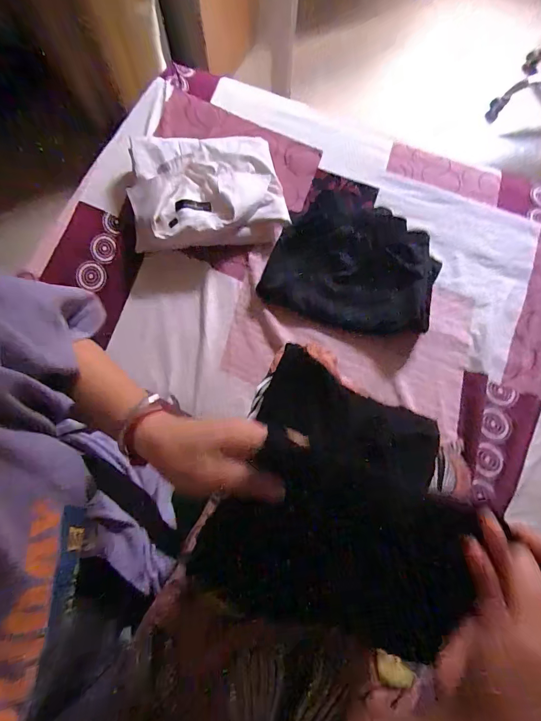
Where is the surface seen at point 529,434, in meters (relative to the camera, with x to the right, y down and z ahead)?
(0.420, 0.119, 0.591)

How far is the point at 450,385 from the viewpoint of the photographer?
0.605 metres

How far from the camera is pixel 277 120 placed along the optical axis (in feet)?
2.676

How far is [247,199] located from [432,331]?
39.3 cm

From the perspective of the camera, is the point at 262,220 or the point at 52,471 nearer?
the point at 52,471

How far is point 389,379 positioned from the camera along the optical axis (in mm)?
597

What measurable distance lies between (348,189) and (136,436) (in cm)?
62.1

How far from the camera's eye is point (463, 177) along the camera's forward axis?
0.714 meters

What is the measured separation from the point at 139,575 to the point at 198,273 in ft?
1.520

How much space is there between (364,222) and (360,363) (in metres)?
0.256

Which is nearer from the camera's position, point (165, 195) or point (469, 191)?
point (165, 195)

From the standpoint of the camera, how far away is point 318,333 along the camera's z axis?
61.6 centimetres

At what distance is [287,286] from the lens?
2.082 feet

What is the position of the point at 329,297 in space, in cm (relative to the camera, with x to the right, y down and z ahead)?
(10.1, -10.9, 62.7)

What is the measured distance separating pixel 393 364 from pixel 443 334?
0.355 ft

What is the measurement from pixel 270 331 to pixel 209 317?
0.111 m

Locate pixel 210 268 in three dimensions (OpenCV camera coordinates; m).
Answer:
(-0.106, -0.165, 0.649)

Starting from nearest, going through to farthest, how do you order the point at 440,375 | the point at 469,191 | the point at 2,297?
the point at 2,297
the point at 440,375
the point at 469,191

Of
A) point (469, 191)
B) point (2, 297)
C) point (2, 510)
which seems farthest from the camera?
point (469, 191)

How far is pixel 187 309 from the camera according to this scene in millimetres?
635

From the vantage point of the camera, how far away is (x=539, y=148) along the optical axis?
1.696m

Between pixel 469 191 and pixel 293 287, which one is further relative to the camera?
pixel 469 191

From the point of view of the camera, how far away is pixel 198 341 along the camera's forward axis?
2.038 feet
